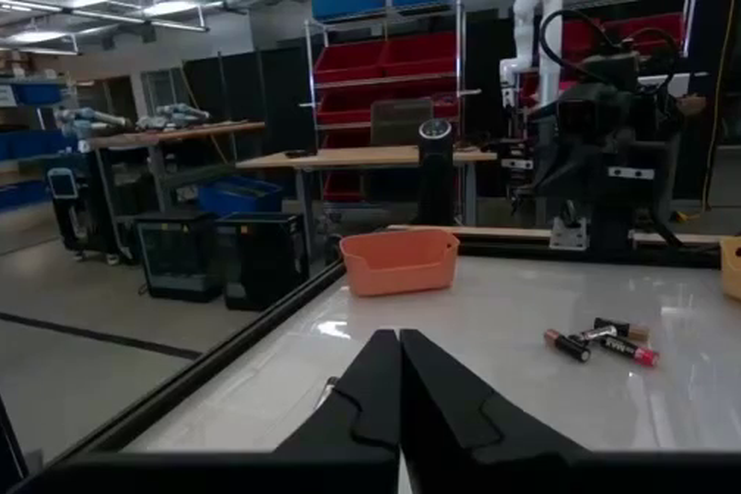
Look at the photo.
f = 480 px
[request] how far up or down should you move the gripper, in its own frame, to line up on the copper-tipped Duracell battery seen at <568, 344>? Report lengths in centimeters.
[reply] 16.5 down
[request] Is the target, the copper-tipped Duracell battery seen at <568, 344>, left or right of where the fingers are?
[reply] right
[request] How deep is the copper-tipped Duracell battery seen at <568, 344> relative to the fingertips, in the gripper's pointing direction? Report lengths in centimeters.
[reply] 30.1
